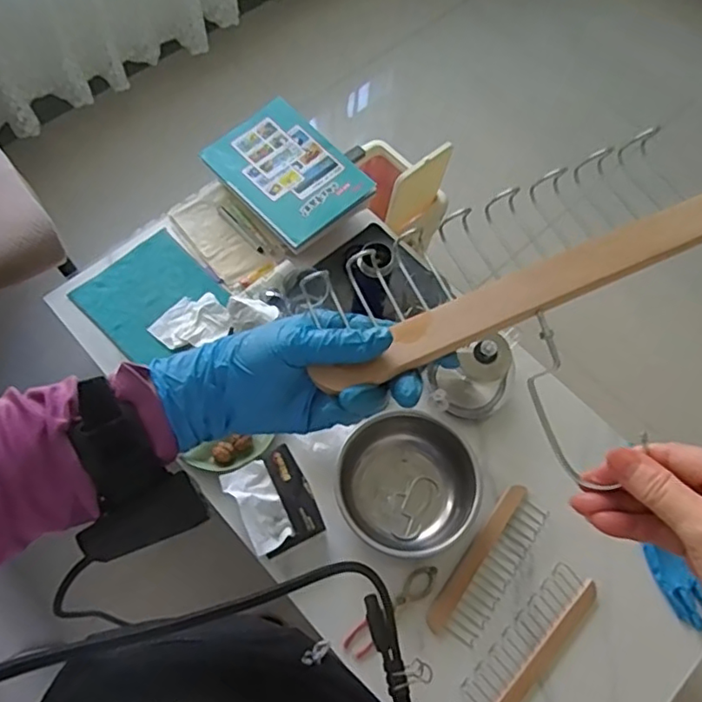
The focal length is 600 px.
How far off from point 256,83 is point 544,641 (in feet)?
6.412

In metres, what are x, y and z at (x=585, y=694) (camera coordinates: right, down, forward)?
(0.345, 0.507, 0.888)

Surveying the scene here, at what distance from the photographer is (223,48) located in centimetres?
200.7

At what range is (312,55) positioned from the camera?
7.116 feet

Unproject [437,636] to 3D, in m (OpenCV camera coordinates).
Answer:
(0.131, 0.432, 0.911)

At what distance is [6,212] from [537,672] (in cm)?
123.8

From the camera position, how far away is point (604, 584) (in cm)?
93.8

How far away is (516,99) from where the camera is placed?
2.328 metres

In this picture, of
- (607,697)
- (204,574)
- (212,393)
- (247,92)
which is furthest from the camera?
(247,92)

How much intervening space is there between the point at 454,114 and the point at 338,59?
1.628 ft

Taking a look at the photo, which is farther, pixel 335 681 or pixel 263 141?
pixel 263 141

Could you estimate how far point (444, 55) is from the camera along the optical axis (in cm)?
228.4

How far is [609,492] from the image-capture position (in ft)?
1.099

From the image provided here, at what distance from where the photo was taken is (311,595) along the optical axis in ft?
2.968

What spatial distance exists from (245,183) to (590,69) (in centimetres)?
166.0

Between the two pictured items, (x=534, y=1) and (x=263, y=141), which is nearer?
(x=263, y=141)

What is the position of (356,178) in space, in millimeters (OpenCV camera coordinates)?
(11, -335, 1170)

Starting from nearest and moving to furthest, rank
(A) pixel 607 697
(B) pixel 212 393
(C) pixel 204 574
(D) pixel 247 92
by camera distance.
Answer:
(B) pixel 212 393, (A) pixel 607 697, (C) pixel 204 574, (D) pixel 247 92

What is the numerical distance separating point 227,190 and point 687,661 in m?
1.159

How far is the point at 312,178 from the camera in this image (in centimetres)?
117.5

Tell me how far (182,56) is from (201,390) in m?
1.950

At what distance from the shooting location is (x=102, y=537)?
340mm

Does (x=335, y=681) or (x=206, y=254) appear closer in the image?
(x=335, y=681)
